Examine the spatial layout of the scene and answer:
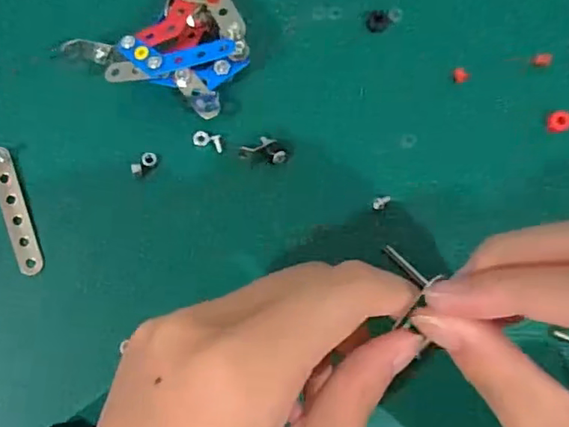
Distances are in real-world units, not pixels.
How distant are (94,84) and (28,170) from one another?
0.162 ft

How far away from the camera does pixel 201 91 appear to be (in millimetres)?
253

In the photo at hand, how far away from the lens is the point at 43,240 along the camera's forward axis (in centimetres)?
23.8

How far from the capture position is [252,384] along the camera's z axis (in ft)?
0.413

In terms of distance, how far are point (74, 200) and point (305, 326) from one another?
15.0cm

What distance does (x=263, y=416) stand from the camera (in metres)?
0.126

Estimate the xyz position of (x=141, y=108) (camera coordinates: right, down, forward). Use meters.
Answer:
(-0.066, -0.048, 0.254)

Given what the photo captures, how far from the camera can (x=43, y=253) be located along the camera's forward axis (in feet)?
0.780

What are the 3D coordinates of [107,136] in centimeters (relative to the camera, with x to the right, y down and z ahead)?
(-8.2, -3.5, 25.1)

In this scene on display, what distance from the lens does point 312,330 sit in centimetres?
13.8

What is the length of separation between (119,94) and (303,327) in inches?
6.39

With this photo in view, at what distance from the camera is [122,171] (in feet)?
0.823

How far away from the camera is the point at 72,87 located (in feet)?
0.818

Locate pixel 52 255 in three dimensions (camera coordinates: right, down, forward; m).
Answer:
(-0.104, 0.019, 0.239)

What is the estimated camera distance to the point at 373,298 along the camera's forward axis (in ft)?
0.502

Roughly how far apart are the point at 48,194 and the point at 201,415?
15.7cm
